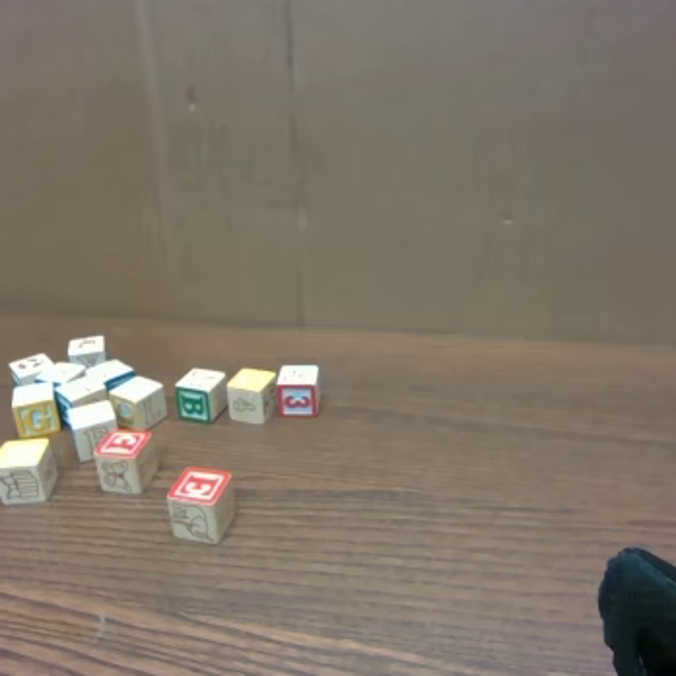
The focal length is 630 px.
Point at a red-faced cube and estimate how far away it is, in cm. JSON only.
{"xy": [300, 375], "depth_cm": 49.1}
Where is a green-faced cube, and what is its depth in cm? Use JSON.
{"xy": [201, 387], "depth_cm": 48.7}
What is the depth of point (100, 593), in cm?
34.1
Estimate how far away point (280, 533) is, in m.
0.377
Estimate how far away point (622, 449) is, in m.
0.435
